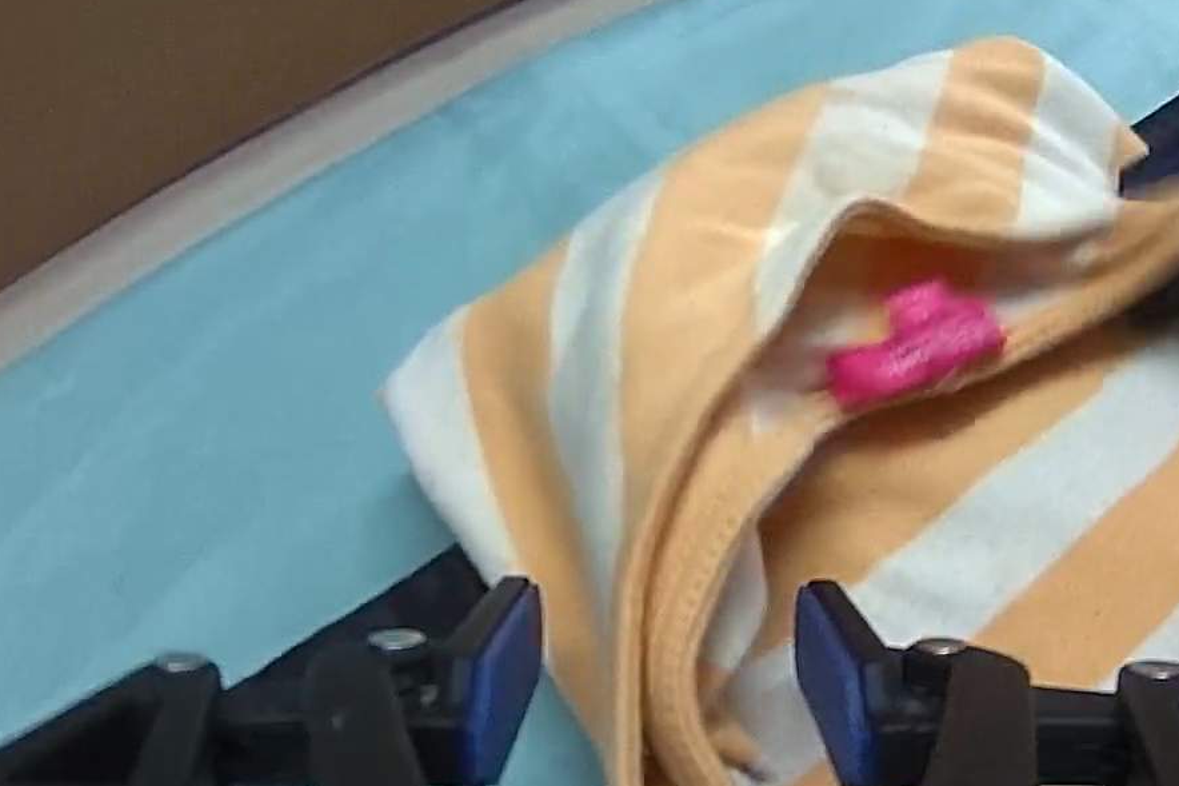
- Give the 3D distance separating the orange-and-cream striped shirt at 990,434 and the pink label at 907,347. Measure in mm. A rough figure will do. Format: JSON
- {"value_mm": 33}
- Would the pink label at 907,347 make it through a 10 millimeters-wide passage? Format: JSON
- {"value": false}
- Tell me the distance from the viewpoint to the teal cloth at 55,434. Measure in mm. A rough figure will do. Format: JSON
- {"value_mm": 262}
